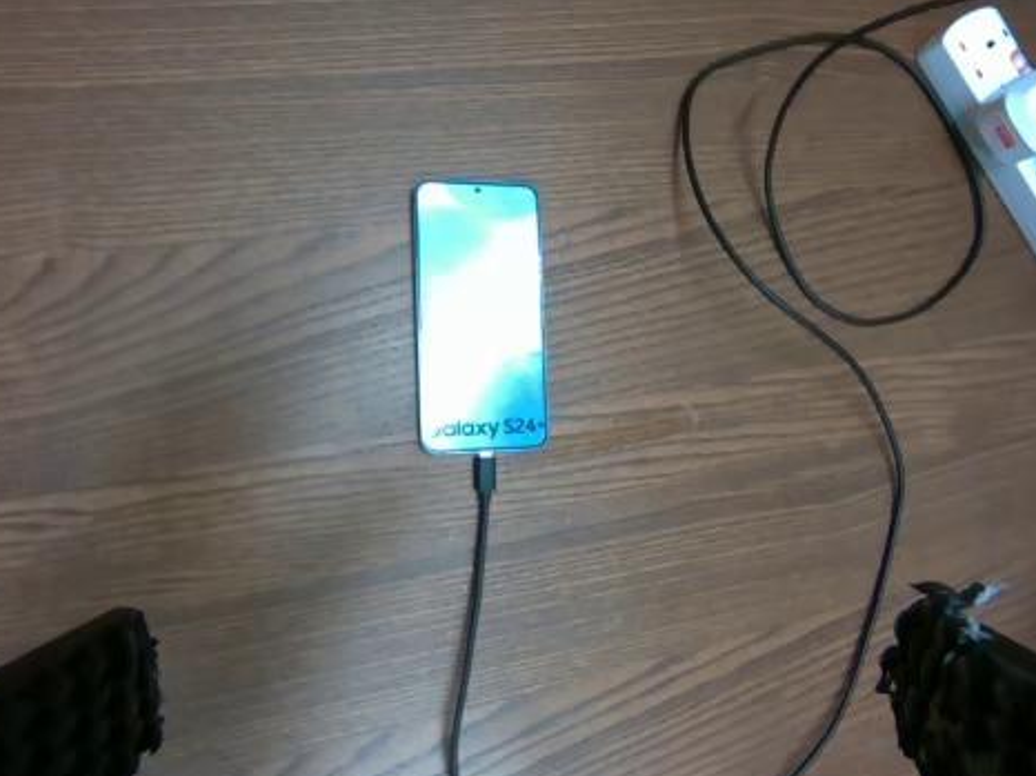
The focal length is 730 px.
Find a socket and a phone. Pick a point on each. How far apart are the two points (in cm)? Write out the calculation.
Socket: pixel (974, 65), depth: about 50.1 cm
Phone: pixel (474, 216), depth: about 42.4 cm
Gap in the image plane: about 36.9 cm
Depth gap = 50.1 - 42.4 = 7.7 cm
Straight-line distance = sqrt(gap in the image plane^2 + depth gap^2) = sqrt(36.9^2 + 7.7^2) = 37.7 cm
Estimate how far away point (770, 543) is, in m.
0.473
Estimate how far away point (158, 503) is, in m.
0.381
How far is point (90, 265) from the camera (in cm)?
37.9
